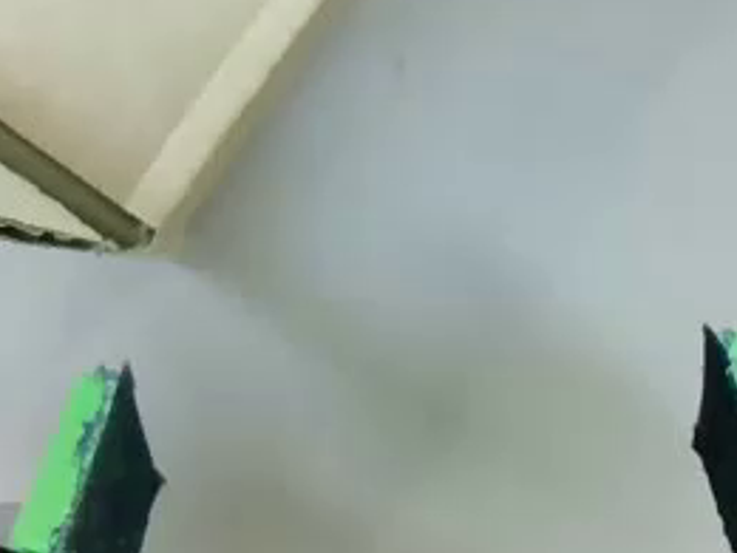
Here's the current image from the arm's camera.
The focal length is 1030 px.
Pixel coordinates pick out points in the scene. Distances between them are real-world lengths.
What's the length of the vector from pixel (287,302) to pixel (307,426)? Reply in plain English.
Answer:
I'd say 3.1 cm.
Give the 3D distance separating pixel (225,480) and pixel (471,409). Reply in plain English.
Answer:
6.3 cm
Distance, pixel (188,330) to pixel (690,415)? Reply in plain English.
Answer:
I get 13.1 cm.
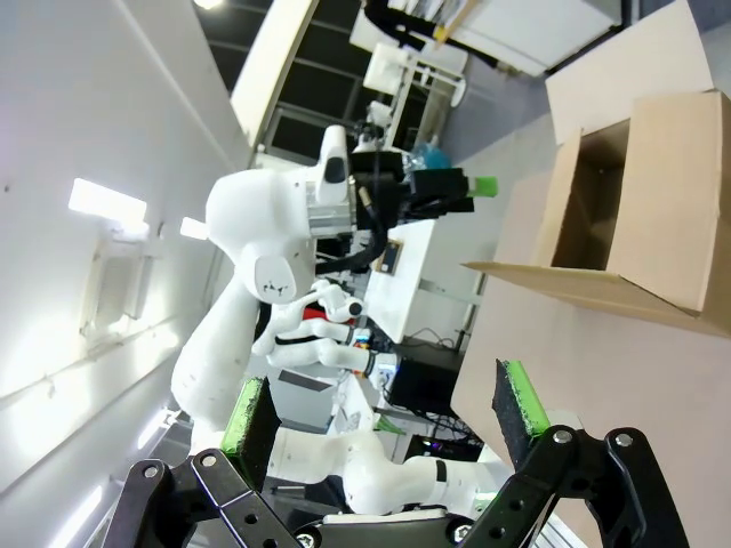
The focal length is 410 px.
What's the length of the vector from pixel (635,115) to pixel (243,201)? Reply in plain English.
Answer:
I'd say 47.4 cm.
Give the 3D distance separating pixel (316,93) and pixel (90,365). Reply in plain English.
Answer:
443.9 cm
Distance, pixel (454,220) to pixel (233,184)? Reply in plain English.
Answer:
I get 341.2 cm.
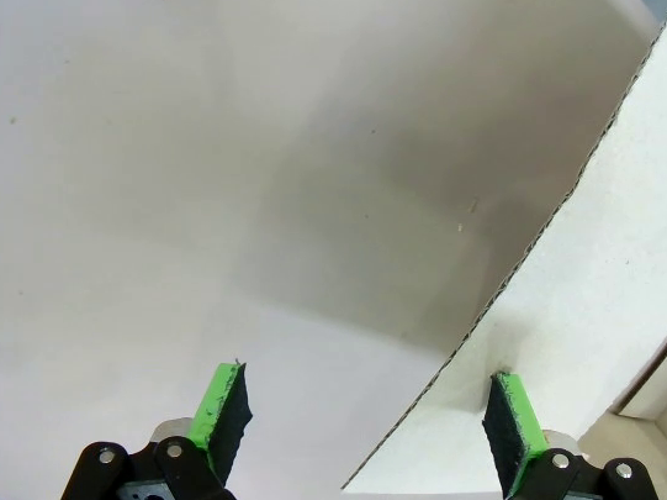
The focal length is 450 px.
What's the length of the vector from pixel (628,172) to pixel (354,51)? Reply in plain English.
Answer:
I'd say 13.4 cm.
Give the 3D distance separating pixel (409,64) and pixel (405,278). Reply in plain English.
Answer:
11.9 cm
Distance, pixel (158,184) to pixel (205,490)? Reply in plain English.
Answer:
I get 15.9 cm.
